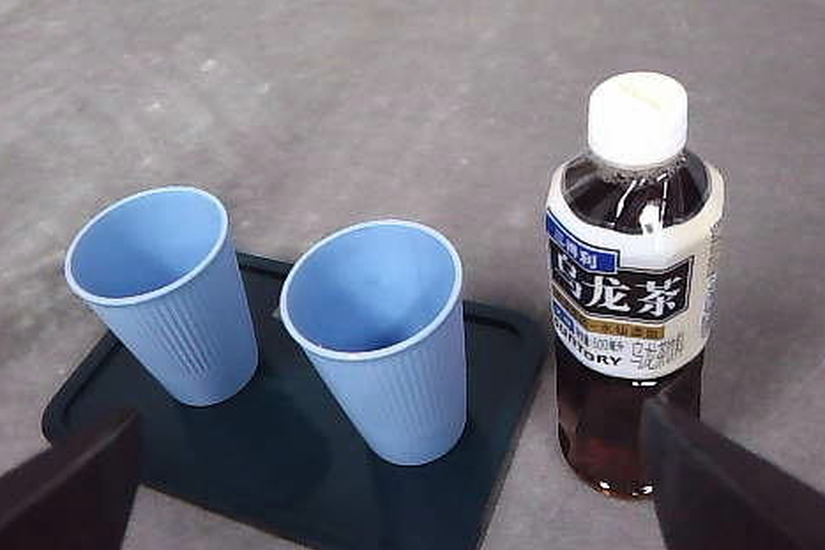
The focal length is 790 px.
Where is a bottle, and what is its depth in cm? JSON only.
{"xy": [635, 207], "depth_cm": 26.3}
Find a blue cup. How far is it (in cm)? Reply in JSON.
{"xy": [152, 264], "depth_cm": 44.3}
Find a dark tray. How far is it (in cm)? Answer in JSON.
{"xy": [274, 458], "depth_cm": 42.0}
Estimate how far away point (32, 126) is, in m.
0.703
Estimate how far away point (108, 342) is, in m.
0.498
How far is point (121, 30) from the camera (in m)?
0.803
